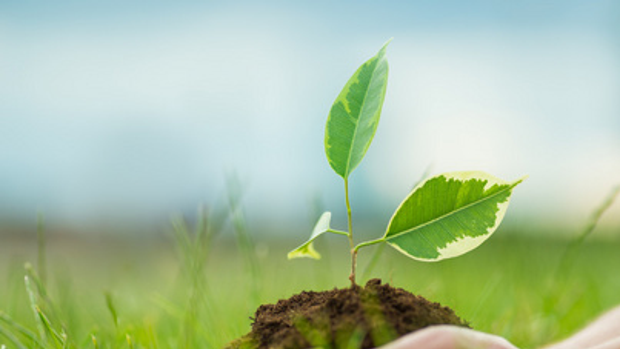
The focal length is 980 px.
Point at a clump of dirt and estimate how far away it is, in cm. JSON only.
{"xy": [322, 331], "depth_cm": 36.3}
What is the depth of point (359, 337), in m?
0.358
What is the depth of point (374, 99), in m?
0.385
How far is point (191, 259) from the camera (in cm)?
48.8
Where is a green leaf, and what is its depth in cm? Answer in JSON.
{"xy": [450, 216], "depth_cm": 38.6}
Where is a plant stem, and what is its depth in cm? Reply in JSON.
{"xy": [350, 235], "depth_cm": 39.1}
